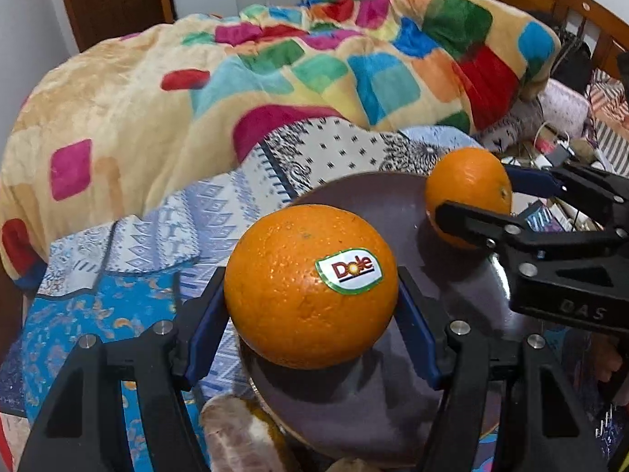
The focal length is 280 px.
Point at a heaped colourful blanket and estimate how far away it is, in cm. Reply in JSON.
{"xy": [158, 110], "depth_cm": 33.6}
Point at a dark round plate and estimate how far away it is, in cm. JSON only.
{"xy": [368, 408], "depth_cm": 11.6}
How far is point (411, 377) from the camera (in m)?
0.13
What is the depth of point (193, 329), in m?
0.07
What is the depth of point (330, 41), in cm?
48.6
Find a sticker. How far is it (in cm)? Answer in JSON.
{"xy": [353, 271], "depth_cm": 8.2}
